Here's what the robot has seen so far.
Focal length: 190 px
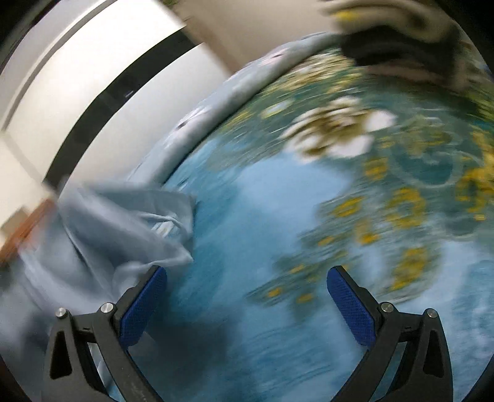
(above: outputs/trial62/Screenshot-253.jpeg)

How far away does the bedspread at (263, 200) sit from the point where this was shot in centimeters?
21.6 cm.
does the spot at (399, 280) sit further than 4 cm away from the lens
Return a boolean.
True
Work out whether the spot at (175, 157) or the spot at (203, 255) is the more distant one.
The spot at (175, 157).
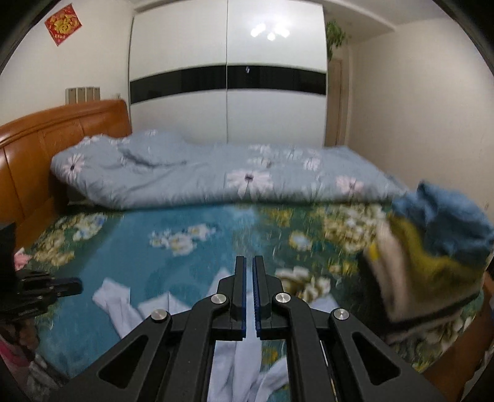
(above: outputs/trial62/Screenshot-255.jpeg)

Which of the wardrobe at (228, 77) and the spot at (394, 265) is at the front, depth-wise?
The spot at (394, 265).
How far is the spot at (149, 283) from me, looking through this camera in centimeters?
42.0 cm.
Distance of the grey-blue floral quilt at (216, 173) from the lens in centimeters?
85.9 cm.
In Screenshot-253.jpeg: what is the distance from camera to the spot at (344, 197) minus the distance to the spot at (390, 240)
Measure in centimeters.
4.5 cm.
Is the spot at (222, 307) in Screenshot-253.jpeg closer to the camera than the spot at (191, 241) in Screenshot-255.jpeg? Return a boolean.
True
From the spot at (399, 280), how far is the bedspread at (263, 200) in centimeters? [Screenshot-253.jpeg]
16.2 cm.
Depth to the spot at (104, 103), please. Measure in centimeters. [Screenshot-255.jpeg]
99.7 cm.
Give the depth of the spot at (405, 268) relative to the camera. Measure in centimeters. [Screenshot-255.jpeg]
22.4 cm.
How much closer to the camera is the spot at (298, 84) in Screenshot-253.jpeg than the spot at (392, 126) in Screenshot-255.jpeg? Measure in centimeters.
135.5 cm.
